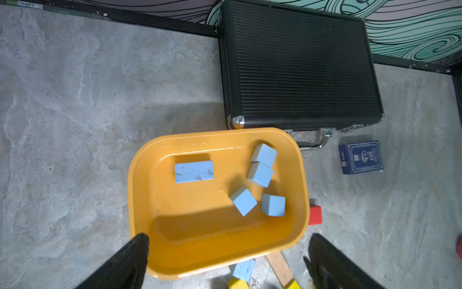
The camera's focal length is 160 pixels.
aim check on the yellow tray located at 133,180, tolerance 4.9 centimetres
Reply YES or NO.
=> NO
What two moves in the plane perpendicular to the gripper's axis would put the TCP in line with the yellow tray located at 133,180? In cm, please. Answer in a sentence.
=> Shift 11.6 centimetres to the left and 3.6 centimetres down.
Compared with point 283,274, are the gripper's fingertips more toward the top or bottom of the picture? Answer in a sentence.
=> The gripper's fingertips are closer to the top edge than point 283,274.
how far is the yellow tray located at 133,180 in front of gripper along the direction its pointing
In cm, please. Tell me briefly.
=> The yellow tray located at 133,180: 9.7 centimetres.
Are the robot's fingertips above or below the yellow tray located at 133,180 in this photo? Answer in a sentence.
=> The robot's fingertips appear below the yellow tray located at 133,180 in the photo.
